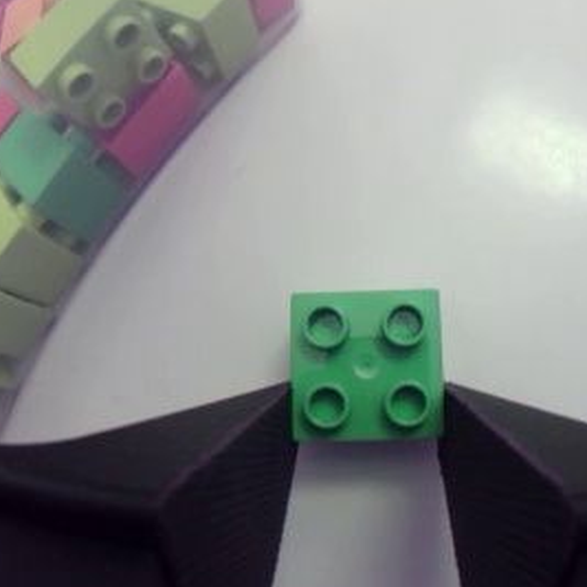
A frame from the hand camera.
Query: Estimate the green brick at 366,335's real width, not how big it looks in the image. Measure in cm.
Result: 3.1
Query: how far the green brick at 366,335 from the magenta brick at 139,141
Measure in cm.
Result: 8.1
Query: Let me know the depth of the green brick at 366,335. Measure in cm.
Result: 10.4
